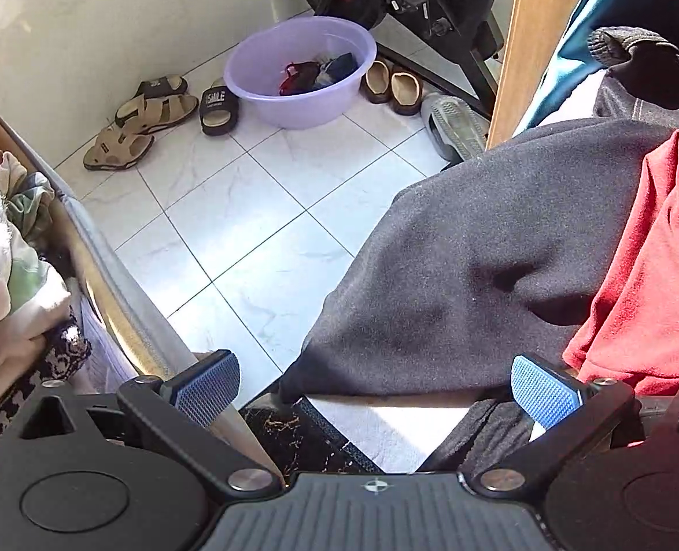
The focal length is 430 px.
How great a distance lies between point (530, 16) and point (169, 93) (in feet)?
3.832

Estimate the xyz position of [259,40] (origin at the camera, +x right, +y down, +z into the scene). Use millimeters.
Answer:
(-267, -736, 1203)

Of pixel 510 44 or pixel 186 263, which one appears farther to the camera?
pixel 186 263

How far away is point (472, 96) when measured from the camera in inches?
42.76

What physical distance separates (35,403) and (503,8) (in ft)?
3.826

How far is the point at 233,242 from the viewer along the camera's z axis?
3.453ft

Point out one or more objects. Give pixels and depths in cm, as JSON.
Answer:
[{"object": "tiled floor", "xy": [235, 219], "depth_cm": 108.2}]

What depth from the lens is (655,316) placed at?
0.244 meters

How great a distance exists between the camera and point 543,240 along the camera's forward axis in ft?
1.011

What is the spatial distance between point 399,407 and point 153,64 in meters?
1.425

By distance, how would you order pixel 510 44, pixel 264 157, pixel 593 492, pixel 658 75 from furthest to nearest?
pixel 264 157 → pixel 510 44 → pixel 658 75 → pixel 593 492

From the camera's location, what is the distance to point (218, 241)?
3.467ft

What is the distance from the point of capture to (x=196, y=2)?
1191 mm

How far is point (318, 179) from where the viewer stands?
1.108 meters

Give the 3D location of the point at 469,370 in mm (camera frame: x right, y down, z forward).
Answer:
(109, 82, 348)

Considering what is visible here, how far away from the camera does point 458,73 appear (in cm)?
114.0

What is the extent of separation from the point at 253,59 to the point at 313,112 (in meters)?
0.317
